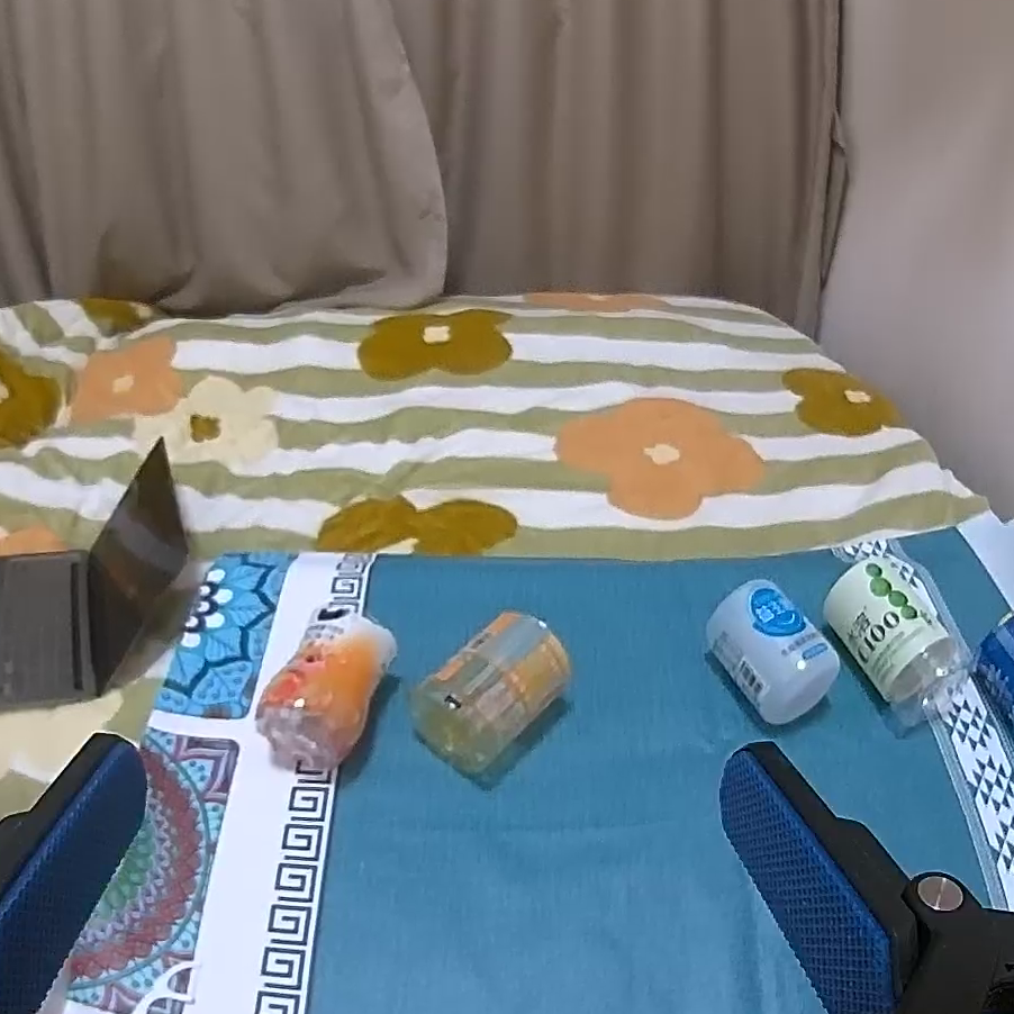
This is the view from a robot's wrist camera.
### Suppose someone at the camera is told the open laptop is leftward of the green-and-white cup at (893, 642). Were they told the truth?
yes

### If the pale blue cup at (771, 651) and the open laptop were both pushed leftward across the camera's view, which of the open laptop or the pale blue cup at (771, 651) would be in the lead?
the open laptop

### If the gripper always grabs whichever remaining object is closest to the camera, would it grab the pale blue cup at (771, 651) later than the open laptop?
no

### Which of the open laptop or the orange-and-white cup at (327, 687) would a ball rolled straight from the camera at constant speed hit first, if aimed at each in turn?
the orange-and-white cup

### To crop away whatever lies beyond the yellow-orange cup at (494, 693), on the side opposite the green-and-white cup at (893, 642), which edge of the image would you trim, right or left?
left

